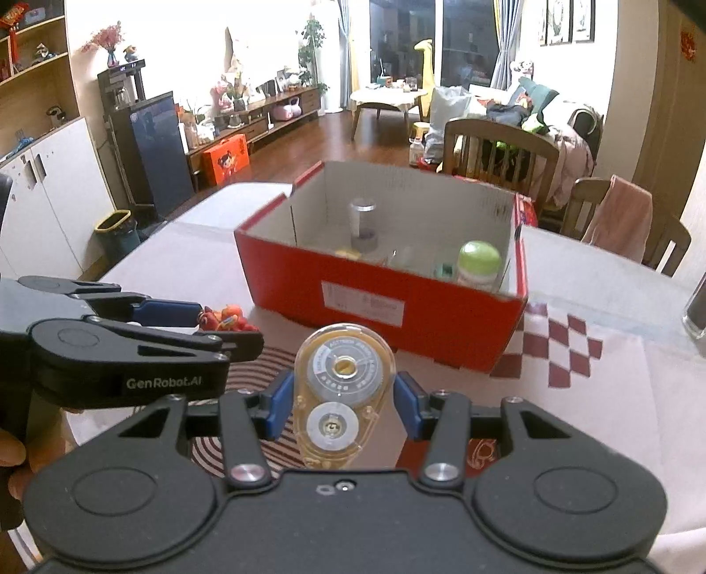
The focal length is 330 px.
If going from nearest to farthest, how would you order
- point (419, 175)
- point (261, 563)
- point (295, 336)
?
1. point (261, 563)
2. point (295, 336)
3. point (419, 175)

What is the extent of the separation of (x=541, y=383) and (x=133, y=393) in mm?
332

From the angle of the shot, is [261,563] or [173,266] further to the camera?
[173,266]

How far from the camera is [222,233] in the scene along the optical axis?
51.3 cm

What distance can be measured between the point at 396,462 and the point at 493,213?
1.080 feet

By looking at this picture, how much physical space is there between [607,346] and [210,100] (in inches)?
133.18

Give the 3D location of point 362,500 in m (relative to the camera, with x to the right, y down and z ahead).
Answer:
(0.003, 0.034, 0.050)

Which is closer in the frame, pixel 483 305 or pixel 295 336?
pixel 483 305

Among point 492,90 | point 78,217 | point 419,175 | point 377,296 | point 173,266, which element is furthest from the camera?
point 492,90

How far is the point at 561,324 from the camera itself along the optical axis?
0.335 metres

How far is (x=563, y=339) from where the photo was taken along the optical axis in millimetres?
322

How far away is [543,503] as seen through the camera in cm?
4.2

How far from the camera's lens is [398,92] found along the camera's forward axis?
3.162 metres

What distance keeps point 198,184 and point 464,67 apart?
12.419 ft

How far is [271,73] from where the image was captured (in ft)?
9.956

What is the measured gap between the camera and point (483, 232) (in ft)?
1.368

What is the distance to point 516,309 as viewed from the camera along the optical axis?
236mm

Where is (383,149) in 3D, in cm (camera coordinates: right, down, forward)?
(36.0, -149.9, 295.9)

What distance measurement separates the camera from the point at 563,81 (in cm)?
187.1

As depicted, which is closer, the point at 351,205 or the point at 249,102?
the point at 351,205

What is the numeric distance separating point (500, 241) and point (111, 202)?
2.212 meters

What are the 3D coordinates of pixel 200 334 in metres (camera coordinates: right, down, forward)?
(-0.078, 0.017, 0.162)

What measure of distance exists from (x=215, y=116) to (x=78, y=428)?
3166 mm
